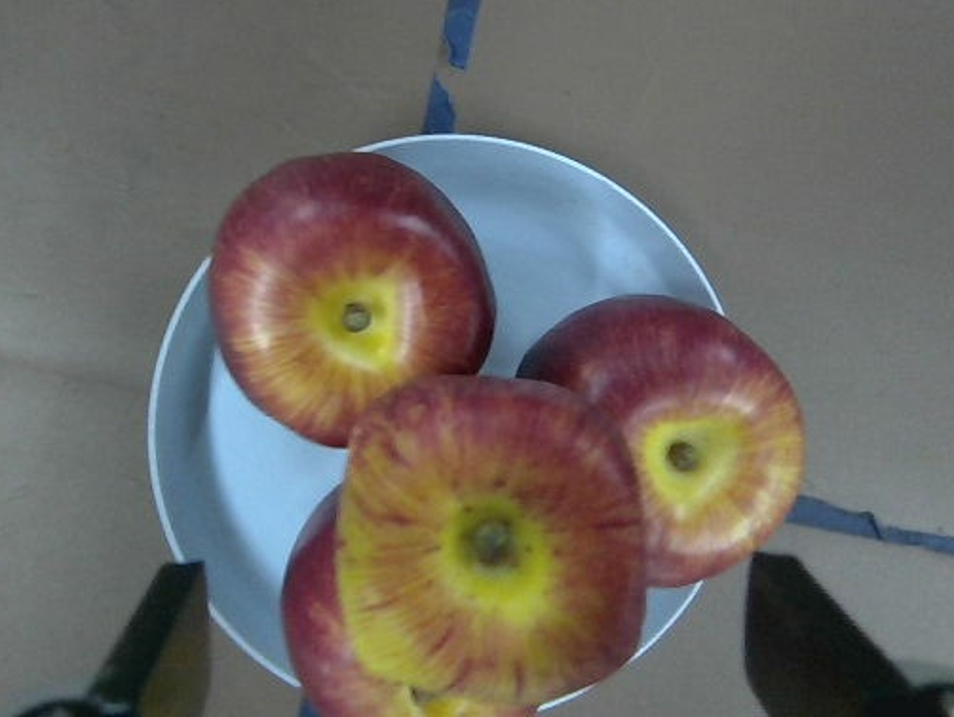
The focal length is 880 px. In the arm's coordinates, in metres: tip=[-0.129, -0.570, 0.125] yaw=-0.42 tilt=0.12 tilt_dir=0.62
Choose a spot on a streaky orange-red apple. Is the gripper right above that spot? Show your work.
Streaky orange-red apple: at (489, 554)
Spot straight below the gripper: (472, 581)
Error right in the picture ≈ 0.003 m
Error up in the picture ≈ 0.005 m
Picture right, in the arm's axes = (cos(yaw), sin(yaw)) = (cos(-0.42), sin(-0.42)) = (0.913, -0.408)
Picture up, in the arm's axes = (-sin(yaw), cos(yaw)) = (0.408, 0.913)
Move = error right × picture right + error up × picture up = 0.003 × (0.913, -0.408) + 0.005 × (0.408, 0.913) = (0.005, 0.003) m
Goal = tip + move = (-0.129, -0.570) + (0.005, 0.003) = (-0.124, -0.567) m
Length of the move = √(0.005² + 0.003²) = 0.006 m
Lined up (within 0.02 m)? 0.006 < 0.02, so yes
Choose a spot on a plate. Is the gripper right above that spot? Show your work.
Plate: at (565, 236)
Spot straight below the gripper: (472, 581)
Error right in the picture ≈ 0.046 m
Error up in the picture ≈ 0.066 m
Picture right, in the arm's axes = (cos(yaw), sin(yaw)) = (cos(-0.42), sin(-0.42)) = (0.913, -0.408)
Picture up, in the arm's axes = (-sin(yaw), cos(yaw)) = (0.408, 0.913)
Move = error right × picture right + error up × picture up = 0.046 × (0.913, -0.408) + 0.066 × (0.408, 0.913) = (0.069, 0.041) m
Goal = tip + move = (-0.129, -0.570) + (0.069, 0.041) = (-0.060, -0.529) m
Length of the move = √(0.069² + 0.041²) = 0.080 m
Lined up (within 0.02 m)? 0.080 ≥ 0.02, so no
